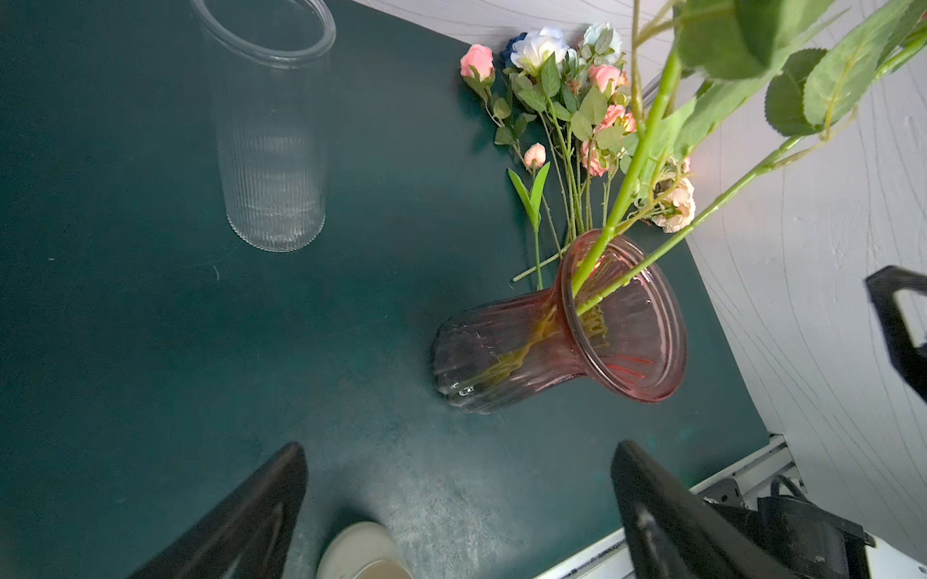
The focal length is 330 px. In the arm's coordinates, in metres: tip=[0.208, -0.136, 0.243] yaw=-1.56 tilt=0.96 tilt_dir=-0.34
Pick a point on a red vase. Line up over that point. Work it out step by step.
Red vase: pixel (519, 344)
Where the gripper would land: (339, 443)
Gap right in the image ~ 0.095 m
Gap up in the image ~ 0.061 m
Image right, in the arm's axes = (cos(yaw), sin(yaw)) = (cos(-1.56), sin(-1.56)) = (0.011, -1.000)
Image up, in the arm's axes = (-sin(yaw), cos(yaw)) = (1.000, 0.011)
Move = gap right * image right + gap up * image up = 0.095 * (0.011, -1.000) + 0.061 * (1.000, 0.011) = (0.062, -0.094) m
Target = tip + move = (0.208, -0.136) + (0.062, -0.094) = (0.270, -0.230) m
Length of the move = sqrt(0.062**2 + (-0.094)**2) = 0.113 m
Lined up before moving (within 0.02 m)? 0.113 >= 0.02, so no
